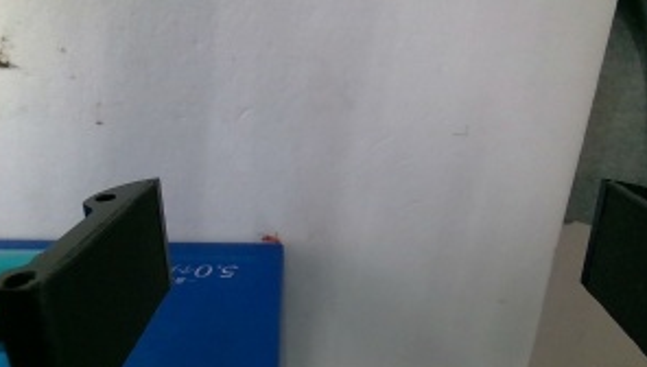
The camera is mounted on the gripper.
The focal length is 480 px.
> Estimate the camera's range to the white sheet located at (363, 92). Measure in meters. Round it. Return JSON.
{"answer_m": 0.21}
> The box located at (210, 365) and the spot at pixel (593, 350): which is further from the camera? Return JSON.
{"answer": "spot at pixel (593, 350)"}
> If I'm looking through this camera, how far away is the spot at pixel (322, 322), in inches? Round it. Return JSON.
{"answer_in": 10}
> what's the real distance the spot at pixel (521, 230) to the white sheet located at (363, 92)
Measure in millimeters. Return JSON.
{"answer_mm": 106}
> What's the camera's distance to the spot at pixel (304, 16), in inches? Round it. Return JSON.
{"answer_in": 8}
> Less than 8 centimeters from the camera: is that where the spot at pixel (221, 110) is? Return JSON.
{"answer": false}
